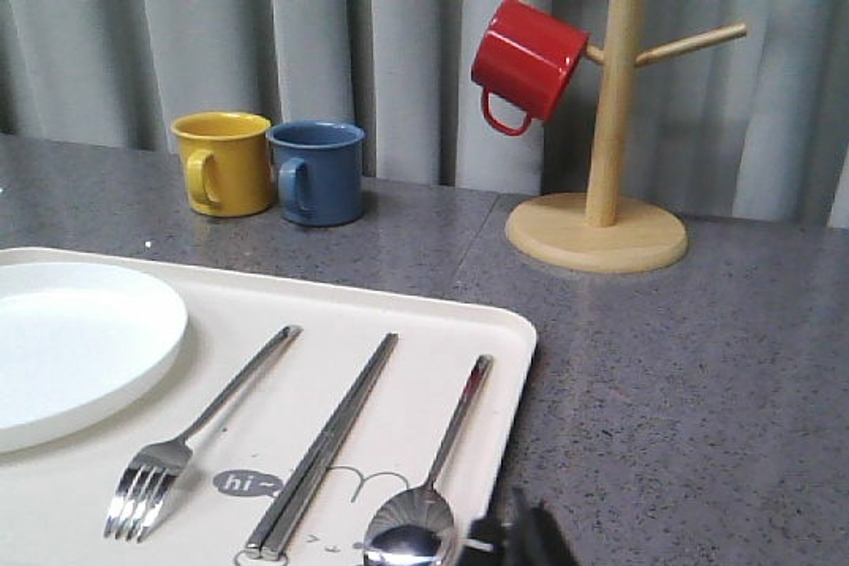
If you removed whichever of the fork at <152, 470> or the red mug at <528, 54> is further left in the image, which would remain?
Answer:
The red mug.
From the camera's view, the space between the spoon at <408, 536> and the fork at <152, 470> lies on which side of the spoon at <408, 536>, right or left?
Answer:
Left.
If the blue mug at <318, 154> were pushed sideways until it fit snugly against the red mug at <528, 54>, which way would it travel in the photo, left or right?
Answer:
Right.
